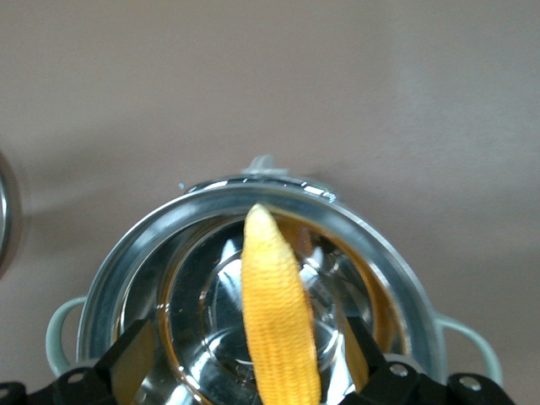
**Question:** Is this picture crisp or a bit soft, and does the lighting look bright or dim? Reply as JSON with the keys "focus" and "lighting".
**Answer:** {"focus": "a bit soft", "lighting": "dim"}

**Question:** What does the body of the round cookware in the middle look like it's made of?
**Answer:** It looks like it's made of shiny metal, probably stainless steel.

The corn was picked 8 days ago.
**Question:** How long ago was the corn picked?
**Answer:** The corn was picked 8 days ago.

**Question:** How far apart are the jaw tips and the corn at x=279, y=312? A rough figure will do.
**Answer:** About 5 centimetres straight-line.

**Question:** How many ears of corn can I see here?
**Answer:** Just one

